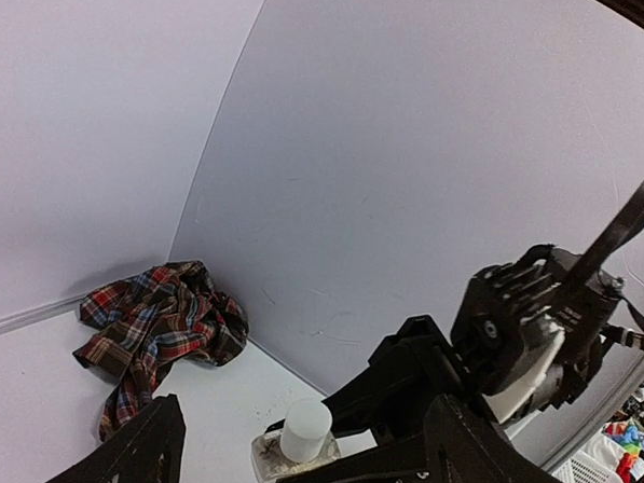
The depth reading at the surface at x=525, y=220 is 0.565 m.
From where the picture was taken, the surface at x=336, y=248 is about 0.727 m away.
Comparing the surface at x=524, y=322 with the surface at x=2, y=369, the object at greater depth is the surface at x=2, y=369.
